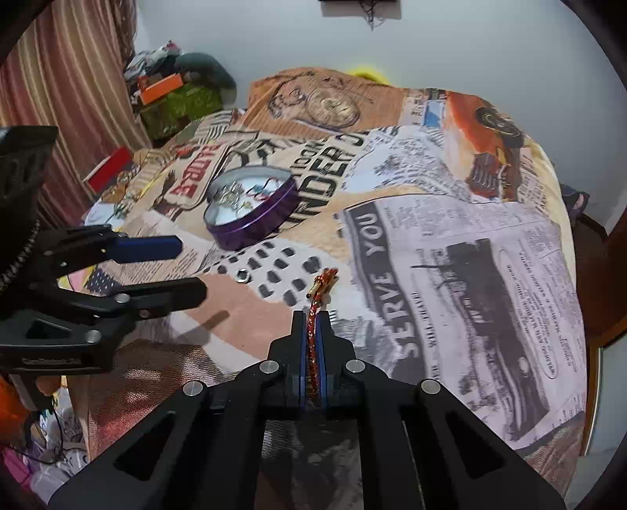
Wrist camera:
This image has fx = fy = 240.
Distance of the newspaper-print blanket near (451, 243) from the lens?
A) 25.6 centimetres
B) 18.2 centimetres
B)
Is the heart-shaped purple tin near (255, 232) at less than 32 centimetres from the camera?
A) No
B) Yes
B)
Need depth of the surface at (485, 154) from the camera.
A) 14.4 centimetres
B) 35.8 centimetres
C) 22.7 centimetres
B)
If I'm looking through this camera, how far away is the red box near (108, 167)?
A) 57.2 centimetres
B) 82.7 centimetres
B)
